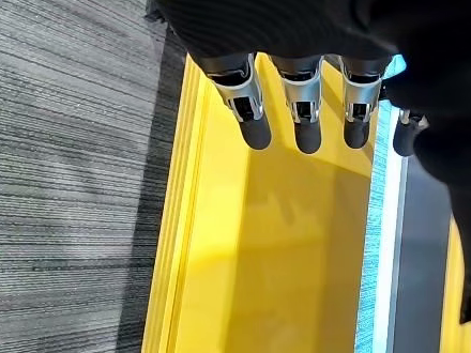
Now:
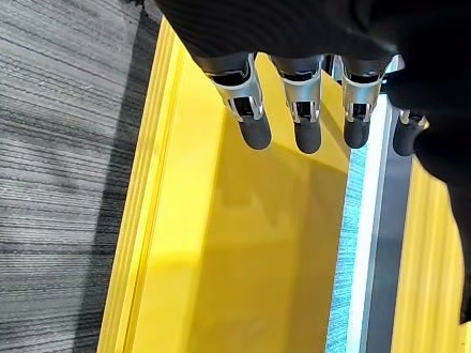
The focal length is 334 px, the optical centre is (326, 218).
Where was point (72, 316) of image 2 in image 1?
[113, 327]
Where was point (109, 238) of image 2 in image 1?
[145, 250]
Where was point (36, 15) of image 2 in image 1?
[69, 39]
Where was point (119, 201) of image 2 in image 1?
[153, 215]
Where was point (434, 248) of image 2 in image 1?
out of view
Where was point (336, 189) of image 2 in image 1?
[360, 193]
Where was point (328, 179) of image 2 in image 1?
[351, 183]
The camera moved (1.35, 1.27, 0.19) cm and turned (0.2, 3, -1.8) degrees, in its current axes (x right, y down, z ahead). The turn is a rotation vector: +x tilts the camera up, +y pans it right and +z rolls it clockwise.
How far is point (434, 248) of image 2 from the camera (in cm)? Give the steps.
Match in image 1: out of view, so can't triangulate
Estimated depth ≈ 16.7 cm
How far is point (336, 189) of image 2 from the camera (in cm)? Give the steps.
Match in image 1: (360, 193)
Lens distortion: small
Without the rotation = (360, 193) rotated by (-0.2, -3, 1.8) degrees = (343, 195)
Parallax in x = 343 - 336 = 7 px, too small to triangulate
Estimated depth ≈ 66.6 cm
